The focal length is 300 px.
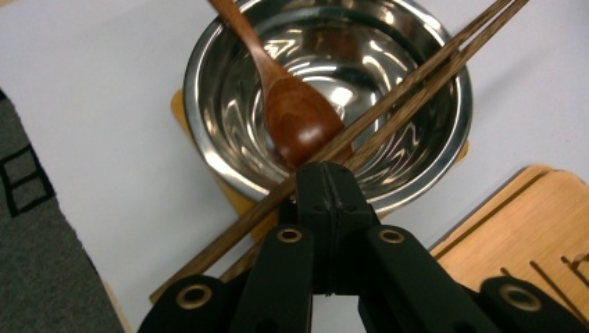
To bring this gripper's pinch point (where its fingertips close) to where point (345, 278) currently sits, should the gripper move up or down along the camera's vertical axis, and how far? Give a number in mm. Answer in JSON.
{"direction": "down", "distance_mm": 23}

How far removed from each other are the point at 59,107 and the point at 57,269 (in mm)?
855

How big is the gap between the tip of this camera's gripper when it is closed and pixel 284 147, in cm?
5.2

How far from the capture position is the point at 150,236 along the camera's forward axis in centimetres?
17.0

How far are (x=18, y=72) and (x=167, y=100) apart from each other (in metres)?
0.11

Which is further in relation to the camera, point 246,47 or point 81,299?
point 81,299

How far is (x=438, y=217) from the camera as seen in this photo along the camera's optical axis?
17.0 cm

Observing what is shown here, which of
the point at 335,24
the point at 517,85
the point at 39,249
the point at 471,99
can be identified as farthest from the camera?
the point at 39,249

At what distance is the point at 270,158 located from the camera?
169 millimetres

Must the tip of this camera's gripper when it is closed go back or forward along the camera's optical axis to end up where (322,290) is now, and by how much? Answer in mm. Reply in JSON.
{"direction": "back", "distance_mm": 31}

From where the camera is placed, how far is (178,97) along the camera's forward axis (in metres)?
0.20

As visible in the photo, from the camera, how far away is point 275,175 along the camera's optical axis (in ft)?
0.52

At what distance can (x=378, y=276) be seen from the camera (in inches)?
2.51

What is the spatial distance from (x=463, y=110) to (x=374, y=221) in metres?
0.09

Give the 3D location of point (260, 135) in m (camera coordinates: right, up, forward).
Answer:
(-0.020, 0.018, 0.175)

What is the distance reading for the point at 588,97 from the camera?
196mm

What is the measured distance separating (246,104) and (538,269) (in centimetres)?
17.9

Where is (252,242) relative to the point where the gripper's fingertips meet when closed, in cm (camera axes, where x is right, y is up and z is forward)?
(-3.3, -3.4, 5.3)

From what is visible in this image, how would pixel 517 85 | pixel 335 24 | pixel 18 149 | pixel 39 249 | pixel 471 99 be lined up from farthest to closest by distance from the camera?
pixel 18 149 > pixel 39 249 > pixel 517 85 > pixel 335 24 > pixel 471 99

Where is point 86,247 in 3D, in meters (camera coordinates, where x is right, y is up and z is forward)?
(-0.116, -0.045, 0.167)

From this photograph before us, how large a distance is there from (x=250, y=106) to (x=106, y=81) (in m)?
0.11

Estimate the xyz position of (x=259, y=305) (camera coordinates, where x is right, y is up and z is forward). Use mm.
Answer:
(-6, -24, 51)

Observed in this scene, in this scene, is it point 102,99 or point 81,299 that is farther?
point 81,299

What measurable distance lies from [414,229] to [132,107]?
19.2cm

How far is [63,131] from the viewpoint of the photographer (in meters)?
0.19

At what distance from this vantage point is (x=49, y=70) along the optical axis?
209mm

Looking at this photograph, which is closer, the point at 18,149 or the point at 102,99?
the point at 102,99
